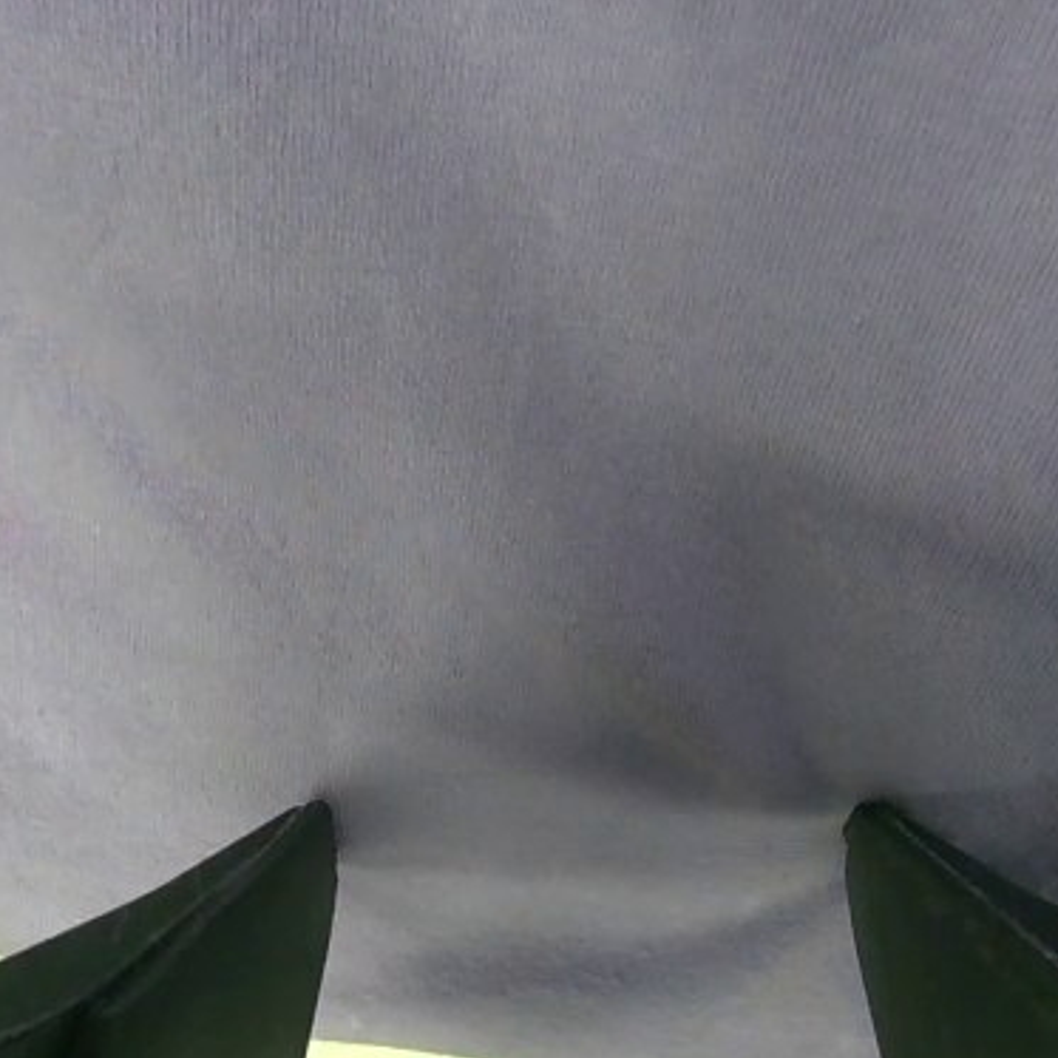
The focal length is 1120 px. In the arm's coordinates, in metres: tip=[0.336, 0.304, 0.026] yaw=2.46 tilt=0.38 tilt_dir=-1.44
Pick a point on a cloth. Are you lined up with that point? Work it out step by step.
Cloth: at (588, 438)
Going straight down, the gripper lands at: (600, 807)
Offset right in the picture ≈ -0.002 m
Offset up in the picture ≈ 0.053 m
Picture right, in the arm's axes = (cos(yaw), sin(yaw)) = (cos(2.46), sin(2.46)) = (-0.777, 0.630)
Picture up, in the arm's axes = (-sin(yaw), cos(yaw)) = (-0.630, -0.777)
Move = offset right × picture right + offset up × picture up = -0.002 × (-0.777, 0.630) + 0.053 × (-0.630, -0.777) = (-0.032, -0.042) m
Target = tip + move = (0.336, 0.304) + (-0.032, -0.042) = (0.304, 0.262) m
Distance to move = √((-0.032)² + (-0.042)²) = 0.053 m
Lined up (within 0.02 m)? 0.053 ≥ 0.02, so no
